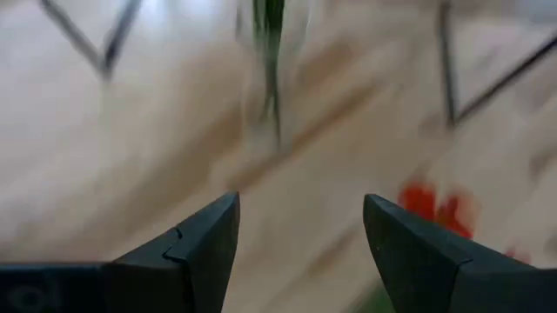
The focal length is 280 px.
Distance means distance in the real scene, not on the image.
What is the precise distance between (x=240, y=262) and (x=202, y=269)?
0.654ft

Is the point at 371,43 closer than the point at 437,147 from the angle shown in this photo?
No

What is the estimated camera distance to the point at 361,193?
0.282m

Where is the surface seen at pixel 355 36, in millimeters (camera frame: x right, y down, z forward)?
(93, -152, 349)

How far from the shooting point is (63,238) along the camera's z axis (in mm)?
254

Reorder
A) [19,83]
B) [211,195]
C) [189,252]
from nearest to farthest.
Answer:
1. [189,252]
2. [211,195]
3. [19,83]

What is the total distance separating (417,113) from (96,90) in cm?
35.9

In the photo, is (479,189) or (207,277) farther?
(479,189)

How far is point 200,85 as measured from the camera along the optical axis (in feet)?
1.032

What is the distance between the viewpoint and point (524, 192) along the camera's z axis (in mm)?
294

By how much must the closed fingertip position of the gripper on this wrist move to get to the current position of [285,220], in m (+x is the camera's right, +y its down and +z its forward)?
(-0.005, 0.040, 0.160)

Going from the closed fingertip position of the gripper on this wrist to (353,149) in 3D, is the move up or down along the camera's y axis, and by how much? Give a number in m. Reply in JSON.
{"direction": "up", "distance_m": 0.028}

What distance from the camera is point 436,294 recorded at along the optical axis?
6.5 centimetres

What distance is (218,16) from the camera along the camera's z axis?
0.348 m

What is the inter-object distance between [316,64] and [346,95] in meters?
0.052

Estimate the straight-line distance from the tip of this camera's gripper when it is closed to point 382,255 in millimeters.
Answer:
32

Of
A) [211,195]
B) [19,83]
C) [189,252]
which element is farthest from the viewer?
[19,83]

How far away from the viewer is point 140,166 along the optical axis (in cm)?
28.0

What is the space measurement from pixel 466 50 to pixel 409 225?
1.197ft

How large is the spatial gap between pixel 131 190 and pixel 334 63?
261 mm

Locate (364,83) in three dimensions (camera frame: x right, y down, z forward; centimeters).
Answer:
(9.8, -8.8, 32.8)

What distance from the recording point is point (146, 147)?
287 mm

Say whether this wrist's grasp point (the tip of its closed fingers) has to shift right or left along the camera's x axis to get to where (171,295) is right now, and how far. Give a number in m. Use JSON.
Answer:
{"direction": "left", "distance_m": 0.031}

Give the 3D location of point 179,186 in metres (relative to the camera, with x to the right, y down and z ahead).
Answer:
(-0.098, 0.027, 0.275)

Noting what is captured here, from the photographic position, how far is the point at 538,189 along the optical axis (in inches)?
11.60

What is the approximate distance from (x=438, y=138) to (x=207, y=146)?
0.821ft

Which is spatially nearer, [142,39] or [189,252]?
[189,252]
